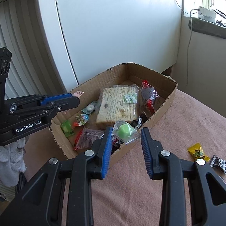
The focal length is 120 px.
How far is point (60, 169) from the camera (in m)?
0.061
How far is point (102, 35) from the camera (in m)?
0.289
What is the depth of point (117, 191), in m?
0.154
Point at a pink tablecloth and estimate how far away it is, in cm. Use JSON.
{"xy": [203, 129], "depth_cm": 22.3}
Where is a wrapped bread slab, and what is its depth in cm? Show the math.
Pixel: (119, 105)
Endpoints: (96, 106), (138, 104)
Apparent span = √((138 - 96)² + (106 - 104)²) = 42 px
Actual span ≈ 8.7 cm
Distance from the camera = focal length · actual span / apparent span = 120 · 8.7 / 42 = 24.9 cm
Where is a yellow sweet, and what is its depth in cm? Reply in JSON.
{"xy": [197, 151], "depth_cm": 18.4}
